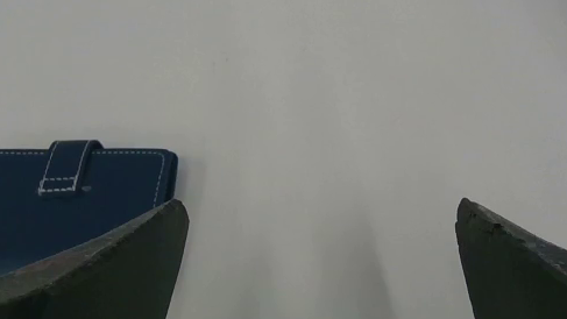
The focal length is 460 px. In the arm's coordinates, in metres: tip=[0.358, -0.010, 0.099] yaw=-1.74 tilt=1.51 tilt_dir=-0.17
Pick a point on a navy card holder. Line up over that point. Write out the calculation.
Navy card holder: pixel (32, 204)
Spot straight below the gripper: (321, 302)
Gap right in the picture ~ -0.142 m
Gap up in the picture ~ 0.040 m
Picture right, in the arm's axes = (cos(yaw), sin(yaw)) = (cos(-1.74), sin(-1.74)) = (-0.168, -0.986)
Picture up, in the arm's axes = (-sin(yaw), cos(yaw)) = (0.986, -0.168)
Move = gap right * picture right + gap up * picture up = -0.142 * (-0.168, -0.986) + 0.040 * (0.986, -0.168) = (0.063, 0.133) m
Target = tip + move = (0.358, -0.010) + (0.063, 0.133) = (0.421, 0.123) m
Length of the move = sqrt(0.063**2 + 0.133**2) = 0.147 m
Already lined up (within 0.02 m)? 0.147 >= 0.02, so no
